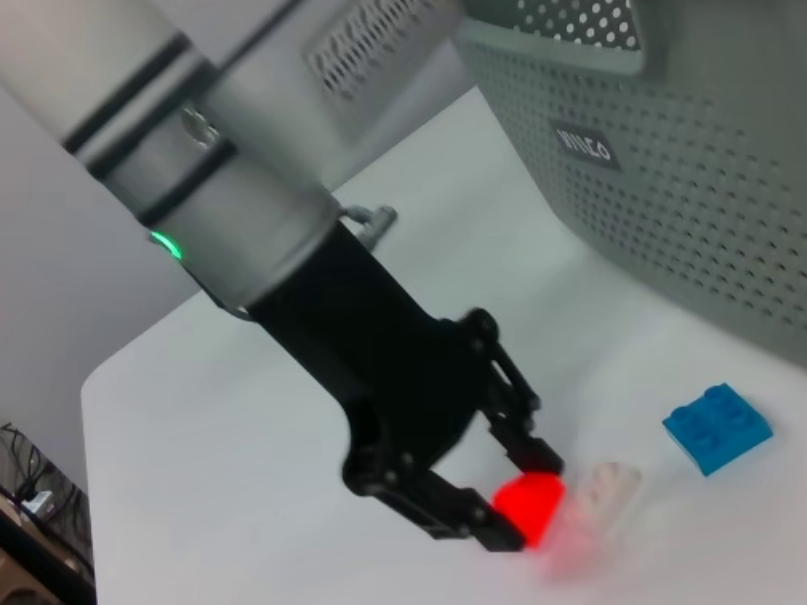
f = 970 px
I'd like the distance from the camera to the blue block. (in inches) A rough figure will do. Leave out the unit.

15

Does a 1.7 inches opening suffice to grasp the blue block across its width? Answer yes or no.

yes

